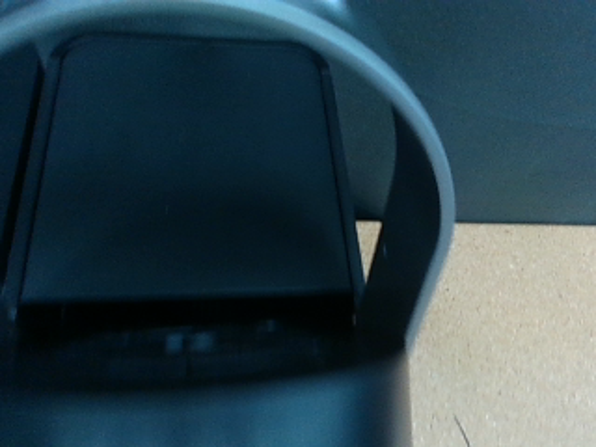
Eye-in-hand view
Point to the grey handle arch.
(419,205)
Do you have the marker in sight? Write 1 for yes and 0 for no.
0
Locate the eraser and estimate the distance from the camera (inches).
Not visible.
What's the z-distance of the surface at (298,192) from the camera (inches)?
8.7 in.
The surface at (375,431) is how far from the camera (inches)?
4.2 in.
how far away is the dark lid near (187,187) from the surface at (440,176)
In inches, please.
4.6 in.
